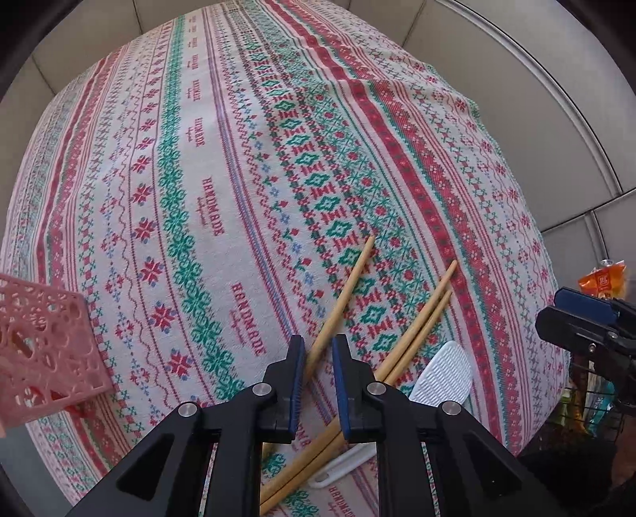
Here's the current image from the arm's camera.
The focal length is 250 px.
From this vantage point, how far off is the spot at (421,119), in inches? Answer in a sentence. The z-distance from the camera to the spot at (421,119) is 6.9 in.
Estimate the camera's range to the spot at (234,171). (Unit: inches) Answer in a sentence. The distance between the lens and the spot at (234,171) is 5.6 in.
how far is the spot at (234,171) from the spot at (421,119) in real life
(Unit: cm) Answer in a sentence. The actual distance between the spot at (421,119) and the spot at (234,171) is close to 16.9 cm.
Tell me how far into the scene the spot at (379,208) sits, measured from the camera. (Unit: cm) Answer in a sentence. From where the picture was taken, the spot at (379,208) is about 15.1 cm away.
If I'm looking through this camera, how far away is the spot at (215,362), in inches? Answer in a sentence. The spot at (215,362) appears at a camera distance of 4.8 in.
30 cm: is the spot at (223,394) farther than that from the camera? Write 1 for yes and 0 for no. 0
